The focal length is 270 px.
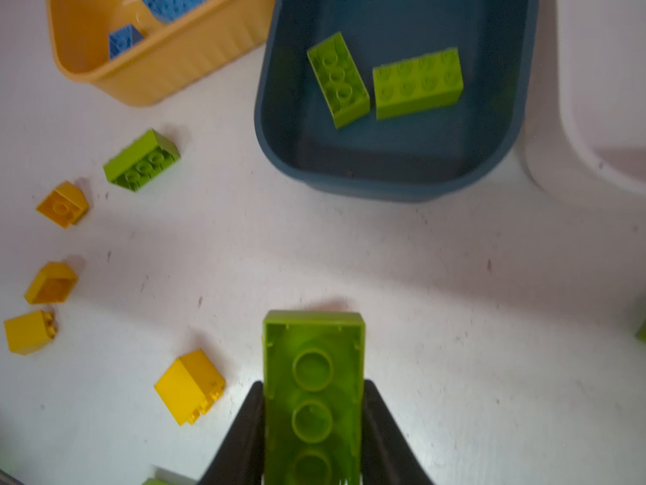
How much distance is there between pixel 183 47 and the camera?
0.23m

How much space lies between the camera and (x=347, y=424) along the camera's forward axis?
0.271ft

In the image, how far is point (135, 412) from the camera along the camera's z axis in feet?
0.82

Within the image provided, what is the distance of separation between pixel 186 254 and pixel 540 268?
0.29 metres

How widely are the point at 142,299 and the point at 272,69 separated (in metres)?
0.23

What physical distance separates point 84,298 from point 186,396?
6.82 inches

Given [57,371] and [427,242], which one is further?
[57,371]

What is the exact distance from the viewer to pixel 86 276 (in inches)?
11.02

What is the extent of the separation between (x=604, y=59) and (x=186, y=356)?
0.39 metres

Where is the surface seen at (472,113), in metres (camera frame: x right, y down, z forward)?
(0.114, -0.092, 0.215)

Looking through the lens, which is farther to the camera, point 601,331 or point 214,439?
point 214,439

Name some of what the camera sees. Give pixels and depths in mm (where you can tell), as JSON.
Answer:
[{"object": "counter", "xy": [458, 294], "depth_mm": 212}, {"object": "teal tub", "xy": [396, 187]}, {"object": "green brick", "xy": [314, 374], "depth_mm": 83}]

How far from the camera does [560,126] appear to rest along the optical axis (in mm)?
154

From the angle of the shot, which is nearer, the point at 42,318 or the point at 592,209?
the point at 592,209

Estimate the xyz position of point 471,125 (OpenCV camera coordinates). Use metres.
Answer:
(0.112, -0.083, 0.214)

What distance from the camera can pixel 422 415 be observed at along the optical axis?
0.21 meters

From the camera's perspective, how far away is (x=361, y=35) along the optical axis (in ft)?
0.81

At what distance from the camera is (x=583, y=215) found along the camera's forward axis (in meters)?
0.20
